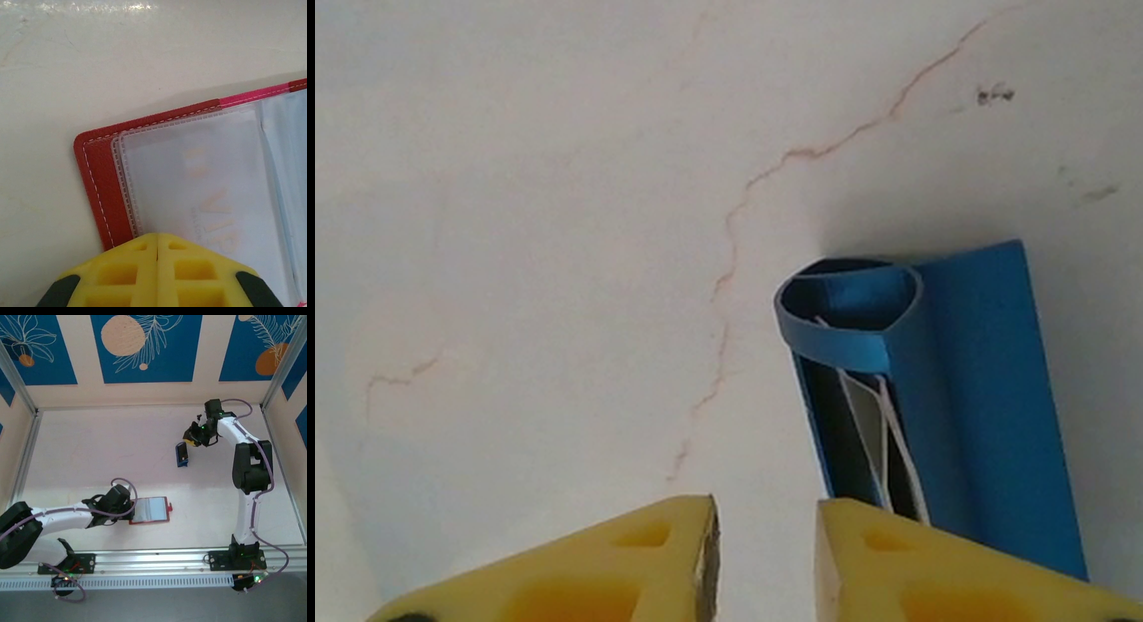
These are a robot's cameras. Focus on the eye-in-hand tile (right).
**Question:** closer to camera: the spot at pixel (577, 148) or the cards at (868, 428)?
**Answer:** the cards at (868, 428)

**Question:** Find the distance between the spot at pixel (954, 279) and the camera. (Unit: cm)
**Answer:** 13.1 cm

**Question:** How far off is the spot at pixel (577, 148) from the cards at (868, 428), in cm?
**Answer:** 11.7 cm

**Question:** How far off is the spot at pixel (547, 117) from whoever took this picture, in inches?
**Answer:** 8.2 in

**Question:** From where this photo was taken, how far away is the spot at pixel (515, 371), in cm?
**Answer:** 26.3 cm

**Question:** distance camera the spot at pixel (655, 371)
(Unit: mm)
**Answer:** 215 mm

